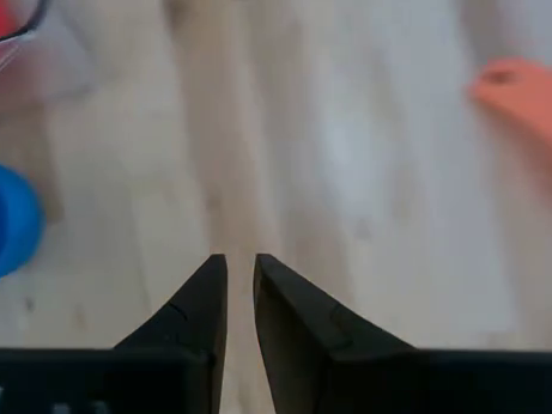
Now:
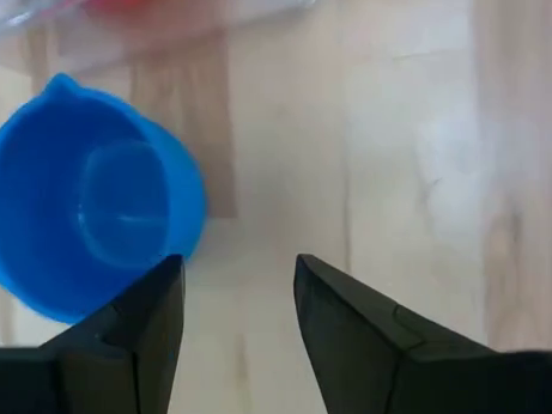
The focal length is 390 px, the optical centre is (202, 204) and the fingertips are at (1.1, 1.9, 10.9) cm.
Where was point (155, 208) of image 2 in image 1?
out of view
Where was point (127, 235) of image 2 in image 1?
out of view
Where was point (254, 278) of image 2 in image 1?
[80, 260]
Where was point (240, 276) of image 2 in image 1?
[70, 261]
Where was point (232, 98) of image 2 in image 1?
[53, 145]
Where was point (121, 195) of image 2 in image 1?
out of view
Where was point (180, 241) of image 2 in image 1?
[20, 241]
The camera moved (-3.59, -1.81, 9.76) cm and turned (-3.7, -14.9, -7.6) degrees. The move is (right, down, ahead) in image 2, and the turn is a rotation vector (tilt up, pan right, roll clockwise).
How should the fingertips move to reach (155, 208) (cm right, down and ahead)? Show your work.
Match in image 1: out of view, so can't triangulate
Estimated depth ≈ 16.8 cm
Right of the camera = (x - centre x) · depth / focal length = (155 - 202) · 16.8 / 390 = -2.0 cm
Down from the camera = (y - centre y) · depth / focal length = (208 - 204) · 16.8 / 390 = 0.2 cm
From the fingertips = (right, down, depth) - fingertips = (-2.0, 0.2, 16.8) - (1.1, 1.9, 10.9) = (-3.1, -1.7, 5.9) cm
If I closed now, would that point be between the fingertips? no
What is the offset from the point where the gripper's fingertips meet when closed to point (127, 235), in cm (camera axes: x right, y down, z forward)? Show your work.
Match in image 1: out of view, so can't triangulate
Estimated depth ≈ 17.2 cm
Right of the camera = (x - centre x) · depth / focal length = (127 - 202) · 17.2 / 390 = -3.3 cm
Down from the camera = (y - centre y) · depth / focal length = (235 - 204) · 17.2 / 390 = 1.4 cm
From the fingertips = (right, down, depth) - fingertips = (-3.3, 1.4, 17.2) - (1.1, 1.9, 10.9) = (-4.4, -0.5, 6.3) cm
If I closed now, would that point be between the fingertips? no
